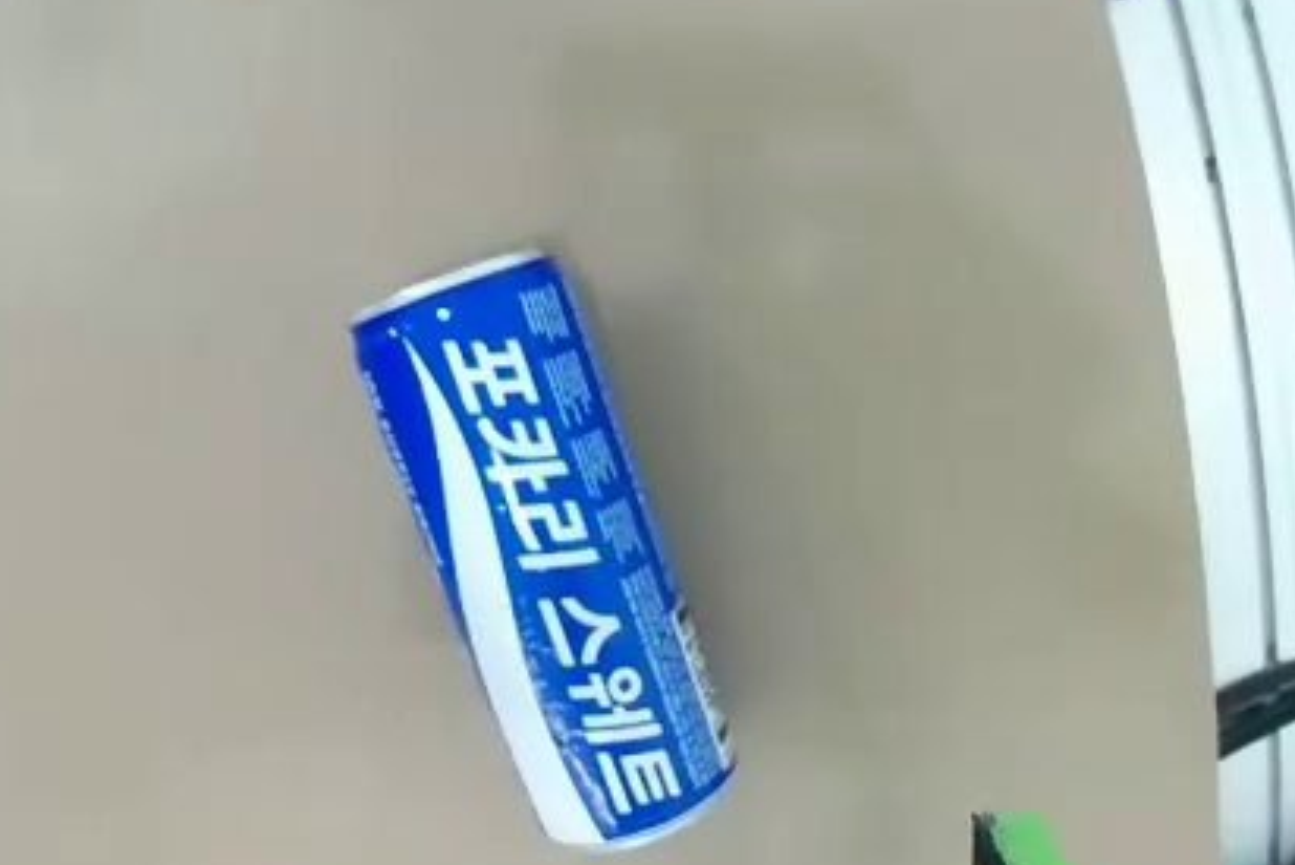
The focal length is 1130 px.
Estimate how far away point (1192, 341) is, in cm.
37.2
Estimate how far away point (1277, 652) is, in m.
0.398
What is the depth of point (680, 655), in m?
0.255
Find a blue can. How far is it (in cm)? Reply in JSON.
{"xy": [476, 360], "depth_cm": 23.0}
